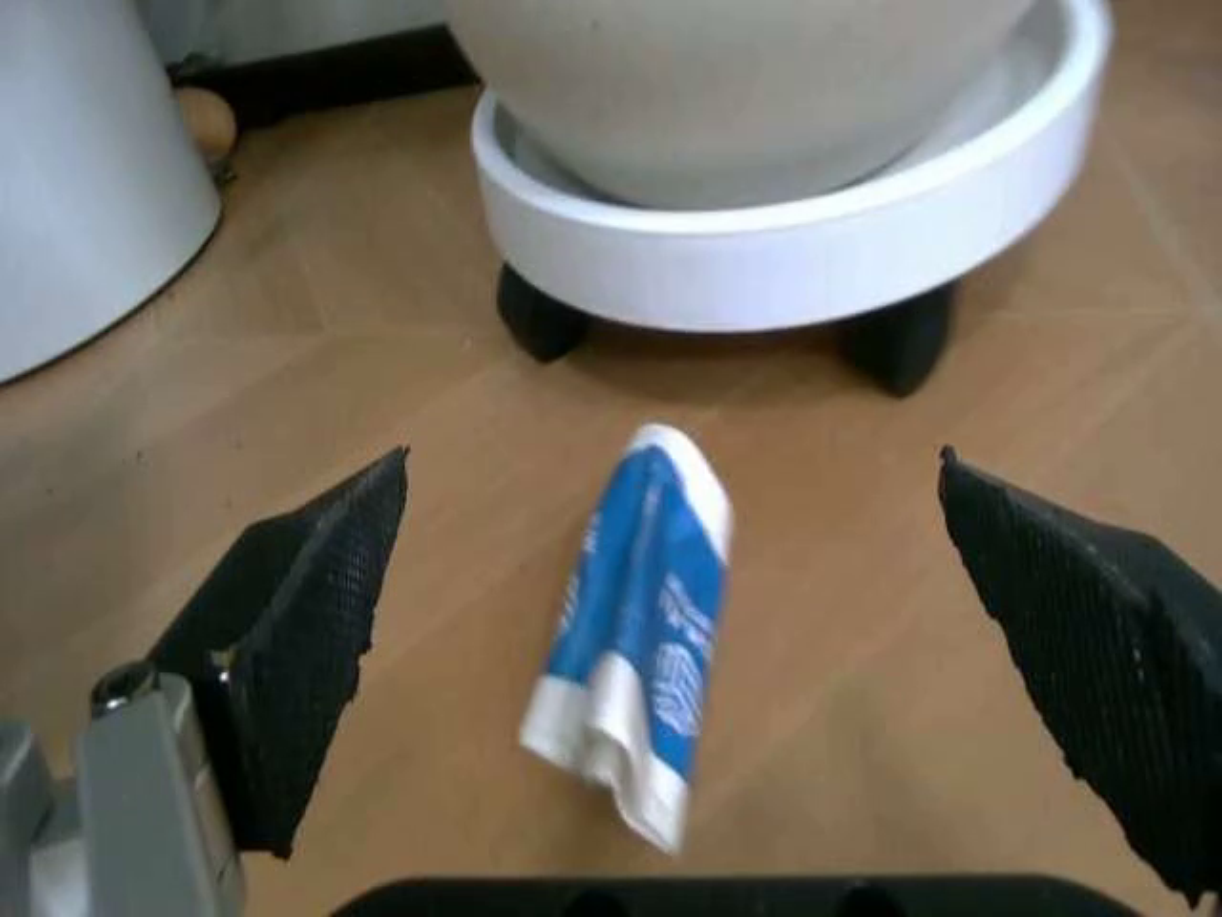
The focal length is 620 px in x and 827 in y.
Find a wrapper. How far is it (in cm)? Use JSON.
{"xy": [638, 633], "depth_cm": 24.2}
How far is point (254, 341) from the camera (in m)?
0.543
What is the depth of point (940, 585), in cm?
28.4
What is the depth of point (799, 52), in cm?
25.5
